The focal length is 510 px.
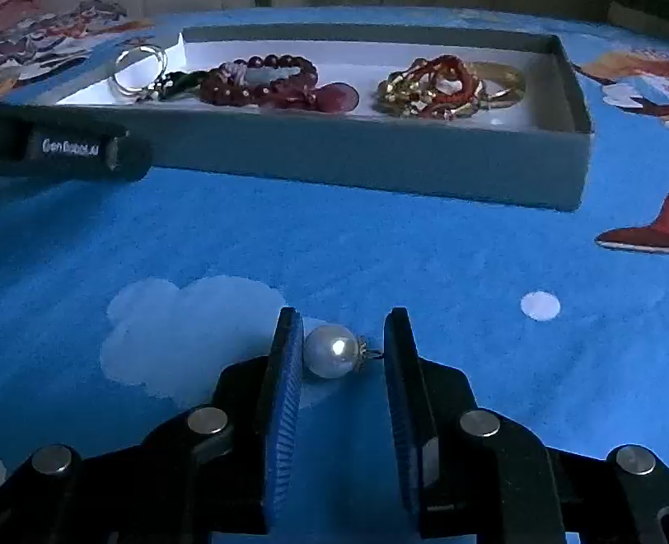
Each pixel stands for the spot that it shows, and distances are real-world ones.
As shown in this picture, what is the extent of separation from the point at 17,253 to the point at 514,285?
0.647 feet

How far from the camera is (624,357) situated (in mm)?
129

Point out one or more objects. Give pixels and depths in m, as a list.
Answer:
- blue bed sheet [505, 301]: 0.153 m
- single pearl bead [336, 352]: 0.128 m

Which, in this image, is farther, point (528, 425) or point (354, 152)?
point (354, 152)

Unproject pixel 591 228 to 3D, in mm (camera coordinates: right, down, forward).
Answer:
(99, -14, 178)

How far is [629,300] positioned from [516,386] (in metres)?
0.06

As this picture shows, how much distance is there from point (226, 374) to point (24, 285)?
12.3cm

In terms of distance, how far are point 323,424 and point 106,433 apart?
0.189 ft

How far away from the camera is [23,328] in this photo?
0.502 feet

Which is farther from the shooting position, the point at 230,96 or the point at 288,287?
the point at 230,96

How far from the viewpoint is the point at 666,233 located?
171mm

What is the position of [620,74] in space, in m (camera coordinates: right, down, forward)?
(0.224, -0.146, 0.327)

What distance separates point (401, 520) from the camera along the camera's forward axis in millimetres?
101

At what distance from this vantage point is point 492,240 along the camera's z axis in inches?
6.99

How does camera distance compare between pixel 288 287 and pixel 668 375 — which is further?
pixel 288 287

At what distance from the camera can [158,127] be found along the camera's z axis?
0.22 m

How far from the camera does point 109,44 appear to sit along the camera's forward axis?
49.0 centimetres

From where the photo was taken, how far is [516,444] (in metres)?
0.07
